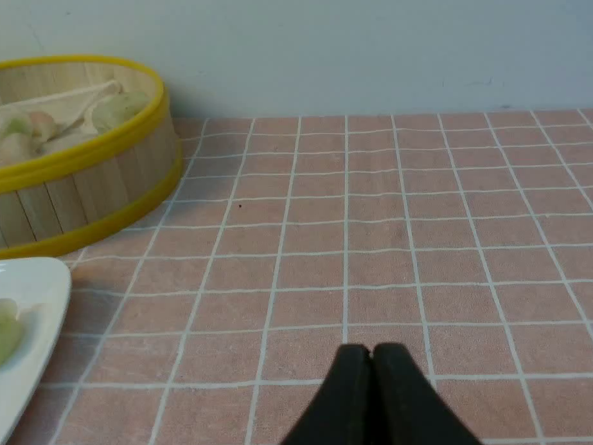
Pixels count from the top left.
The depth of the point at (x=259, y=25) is 56.7 cm.
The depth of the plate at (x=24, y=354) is 33.3 cm.
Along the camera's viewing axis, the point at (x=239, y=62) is 59.1 cm out.
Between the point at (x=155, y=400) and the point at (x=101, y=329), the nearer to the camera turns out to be the point at (x=155, y=400).
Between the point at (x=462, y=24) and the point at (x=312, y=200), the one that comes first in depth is the point at (x=312, y=200).
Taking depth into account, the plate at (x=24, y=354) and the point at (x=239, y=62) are 35.8 cm apart.
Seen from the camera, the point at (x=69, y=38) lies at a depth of 59.5 cm.
